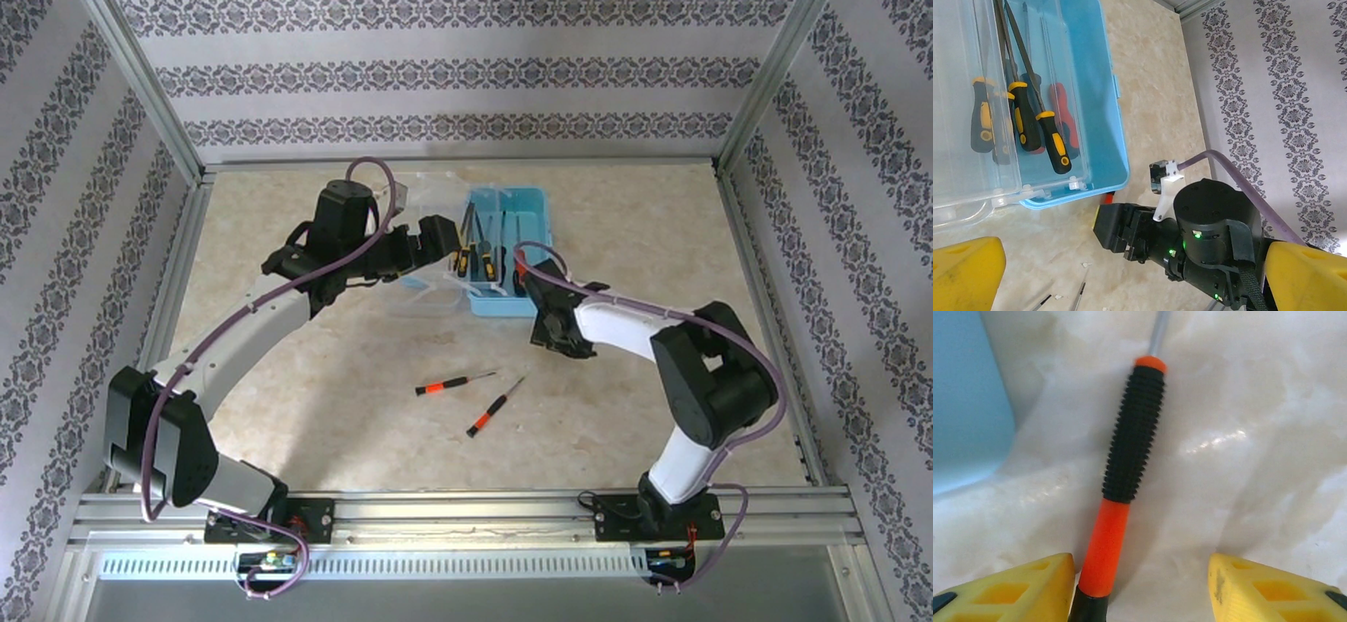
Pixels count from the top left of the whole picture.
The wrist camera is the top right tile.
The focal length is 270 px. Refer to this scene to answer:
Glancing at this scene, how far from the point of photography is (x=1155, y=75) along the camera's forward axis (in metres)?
0.569

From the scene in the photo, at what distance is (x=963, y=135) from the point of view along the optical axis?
26.5 cm

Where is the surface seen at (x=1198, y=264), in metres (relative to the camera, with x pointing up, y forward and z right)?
(-0.100, 0.243, 0.053)

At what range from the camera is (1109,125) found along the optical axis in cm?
35.5

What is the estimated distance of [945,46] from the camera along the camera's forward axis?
0.265 metres

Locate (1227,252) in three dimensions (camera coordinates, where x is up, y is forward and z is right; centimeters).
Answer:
(-8.3, 22.7, 7.5)

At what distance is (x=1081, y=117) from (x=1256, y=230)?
0.273 metres

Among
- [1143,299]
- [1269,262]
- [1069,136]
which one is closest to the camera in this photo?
[1269,262]

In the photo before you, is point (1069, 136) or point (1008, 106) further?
point (1069, 136)

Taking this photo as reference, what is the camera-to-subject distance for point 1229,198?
22.8 cm

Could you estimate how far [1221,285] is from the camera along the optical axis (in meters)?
0.247

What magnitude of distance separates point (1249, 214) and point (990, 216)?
25.3 cm

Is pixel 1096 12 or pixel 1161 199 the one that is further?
pixel 1096 12

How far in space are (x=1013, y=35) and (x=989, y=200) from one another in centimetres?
16.4

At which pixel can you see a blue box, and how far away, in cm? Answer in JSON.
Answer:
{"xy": [1099, 93], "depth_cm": 36.3}

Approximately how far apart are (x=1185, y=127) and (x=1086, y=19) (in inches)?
13.60

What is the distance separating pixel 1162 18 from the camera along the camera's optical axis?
24.90 inches

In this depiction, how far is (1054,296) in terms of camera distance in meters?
0.312
